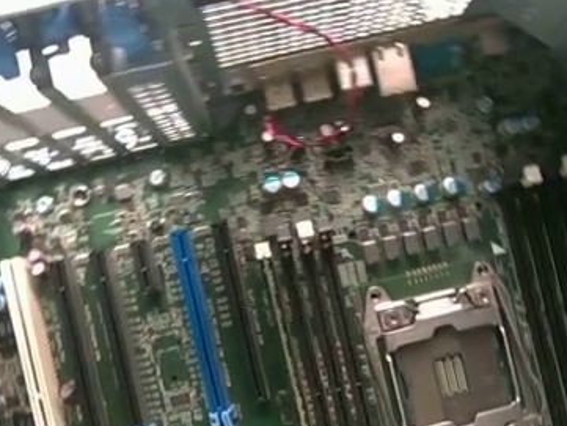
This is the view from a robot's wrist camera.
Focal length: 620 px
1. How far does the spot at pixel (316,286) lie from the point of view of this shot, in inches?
approx. 12.1 in
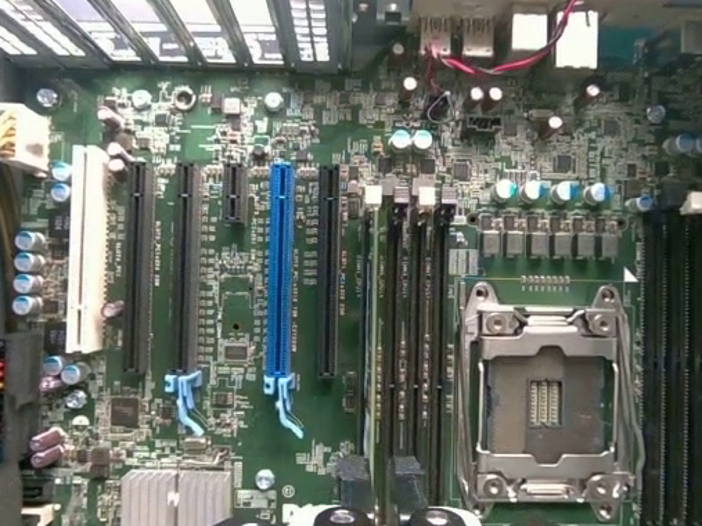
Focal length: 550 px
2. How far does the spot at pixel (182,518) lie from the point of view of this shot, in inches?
approx. 8.9 in
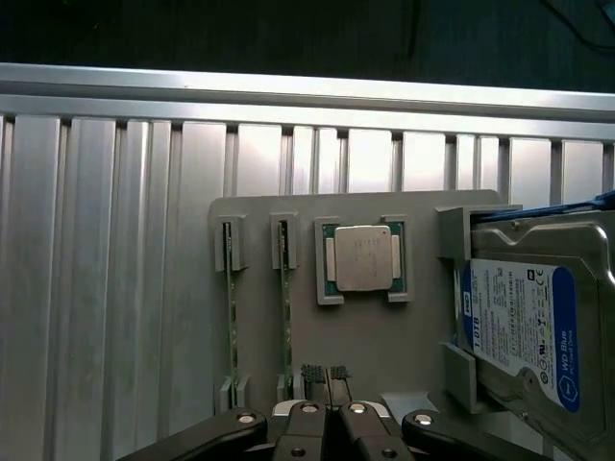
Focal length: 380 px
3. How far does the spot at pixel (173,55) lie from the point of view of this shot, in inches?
approx. 44.1 in
